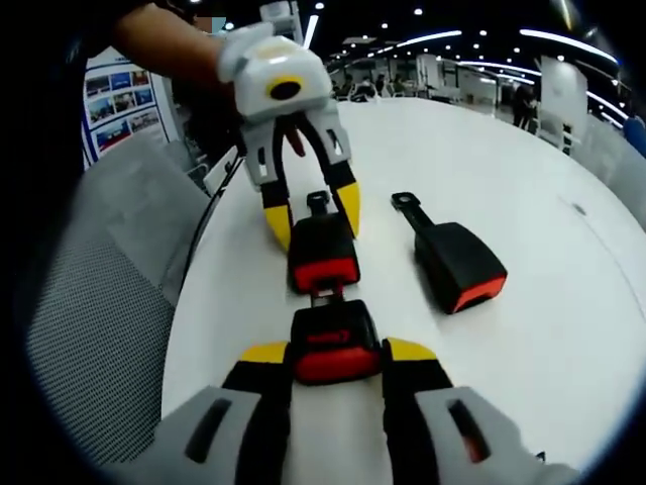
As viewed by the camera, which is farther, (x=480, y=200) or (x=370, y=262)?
(x=480, y=200)

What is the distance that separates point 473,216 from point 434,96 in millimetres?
5787

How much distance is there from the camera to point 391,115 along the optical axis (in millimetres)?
663

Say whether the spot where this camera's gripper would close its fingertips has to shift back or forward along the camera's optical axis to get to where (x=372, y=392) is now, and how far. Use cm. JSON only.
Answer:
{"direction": "back", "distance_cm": 2.3}

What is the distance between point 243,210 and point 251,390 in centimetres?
25.8

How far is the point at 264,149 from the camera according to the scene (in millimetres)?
164

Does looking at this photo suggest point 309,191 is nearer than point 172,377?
No

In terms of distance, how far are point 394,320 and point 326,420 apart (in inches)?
3.13

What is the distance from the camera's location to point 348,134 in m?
0.488

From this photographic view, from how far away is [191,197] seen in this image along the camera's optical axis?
0.274 metres

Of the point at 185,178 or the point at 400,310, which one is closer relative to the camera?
the point at 400,310

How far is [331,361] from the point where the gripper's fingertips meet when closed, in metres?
0.026

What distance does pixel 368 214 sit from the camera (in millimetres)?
224

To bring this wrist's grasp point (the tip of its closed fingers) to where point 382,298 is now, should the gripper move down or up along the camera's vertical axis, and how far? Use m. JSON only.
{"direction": "up", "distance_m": 0.025}

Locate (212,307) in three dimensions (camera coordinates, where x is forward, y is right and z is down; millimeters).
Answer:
(164, -105, 53)

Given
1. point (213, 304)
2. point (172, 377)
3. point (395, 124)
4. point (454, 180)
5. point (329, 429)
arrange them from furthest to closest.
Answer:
point (395, 124) → point (454, 180) → point (213, 304) → point (172, 377) → point (329, 429)

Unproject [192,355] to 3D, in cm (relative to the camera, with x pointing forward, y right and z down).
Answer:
(13.1, -11.3, 8.7)

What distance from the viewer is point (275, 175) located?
17.0cm

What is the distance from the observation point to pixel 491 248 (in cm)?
16.2

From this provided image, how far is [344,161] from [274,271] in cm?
11.6

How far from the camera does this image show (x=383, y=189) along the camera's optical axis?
10.25 inches

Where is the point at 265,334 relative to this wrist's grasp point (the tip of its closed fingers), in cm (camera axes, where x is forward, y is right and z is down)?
(1.6, -5.1, 0.1)

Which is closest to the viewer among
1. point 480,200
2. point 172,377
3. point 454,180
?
point 172,377

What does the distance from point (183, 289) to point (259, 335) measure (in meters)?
0.116

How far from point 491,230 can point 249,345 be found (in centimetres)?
24.8

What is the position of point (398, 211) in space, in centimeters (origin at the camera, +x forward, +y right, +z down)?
(22.2, 7.3, -4.0)

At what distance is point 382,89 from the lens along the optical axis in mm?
4279
